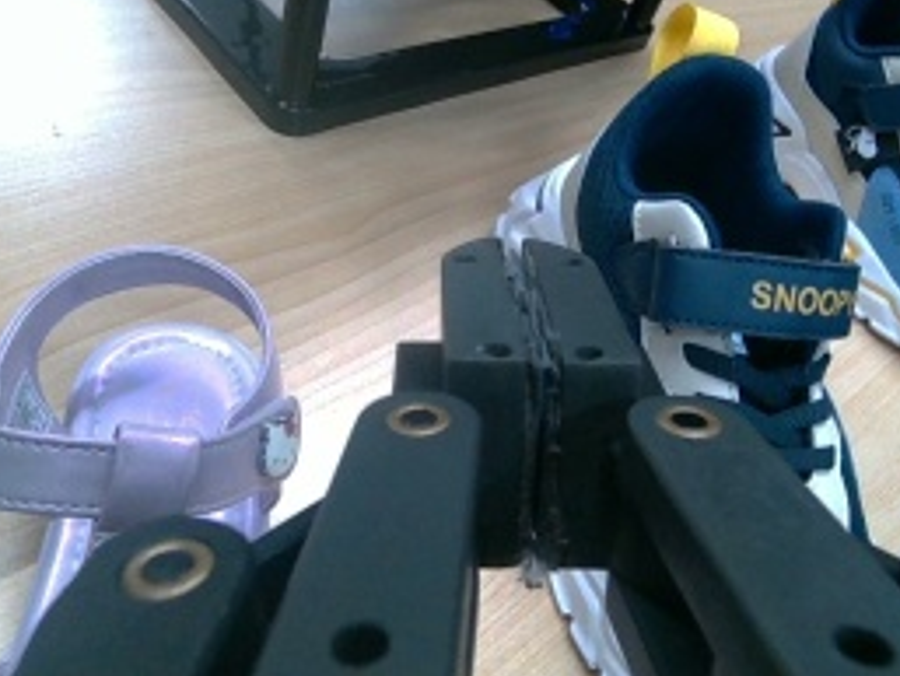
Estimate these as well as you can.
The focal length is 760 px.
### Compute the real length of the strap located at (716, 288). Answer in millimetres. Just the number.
61

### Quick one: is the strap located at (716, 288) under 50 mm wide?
yes

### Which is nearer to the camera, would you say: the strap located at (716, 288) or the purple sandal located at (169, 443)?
purple sandal

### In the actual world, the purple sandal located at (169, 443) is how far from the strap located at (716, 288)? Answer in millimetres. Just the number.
132

